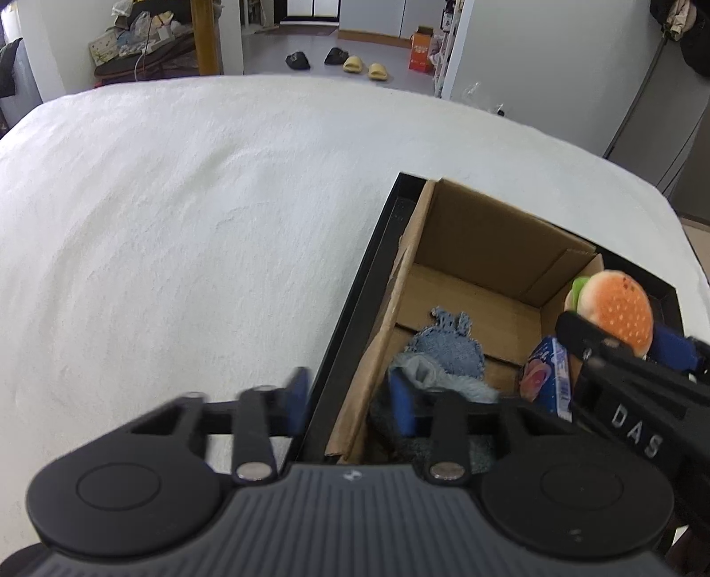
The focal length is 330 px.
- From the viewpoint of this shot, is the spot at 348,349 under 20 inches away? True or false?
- True.
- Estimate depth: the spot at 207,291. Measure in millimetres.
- 245 millimetres.
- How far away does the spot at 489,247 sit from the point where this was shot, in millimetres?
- 218 millimetres.
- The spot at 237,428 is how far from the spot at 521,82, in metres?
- 1.43 metres.
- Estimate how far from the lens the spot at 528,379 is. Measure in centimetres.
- 19 centimetres.
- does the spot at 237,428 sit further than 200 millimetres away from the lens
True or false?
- False.
